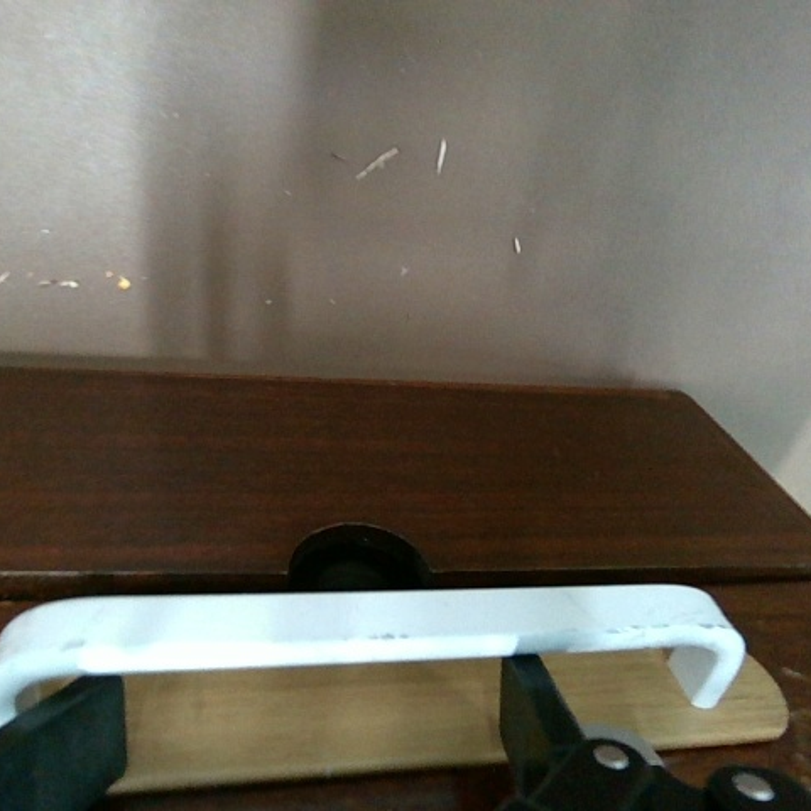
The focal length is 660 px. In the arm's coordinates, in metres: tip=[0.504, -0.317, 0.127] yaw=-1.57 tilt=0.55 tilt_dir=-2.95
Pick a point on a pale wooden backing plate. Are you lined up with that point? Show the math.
Pale wooden backing plate: at (328, 718)
Going straight down, the gripper lands at: (286, 377)
Gap right in the picture ≈ 0.003 m
Gap up in the picture ≈ 0.008 m, ignoring height (the point only appears below the landing spot because of the viewpoint)
Picture right, in the arm's axes = (cos(yaw), sin(yaw)) = (cos(-1.57), sin(-1.57)) = (0.001, -1.000)
Picture up, in the arm's axes = (-sin(yaw), cos(yaw)) = (1.000, 0.001)
Move = gap right · picture right + gap up · picture up = 0.003 · (0.001, -1.000) + 0.008 · (1.000, 0.001) = (0.008, -0.003) m
Goal = tip + move = (0.504, -0.317) + (0.008, -0.003) = (0.512, -0.320) m
Distance to move = √(0.008² + (-0.003)²) = 0.009 m
Lined up (within 0.02 m)? 0.009 < 0.02, so yes
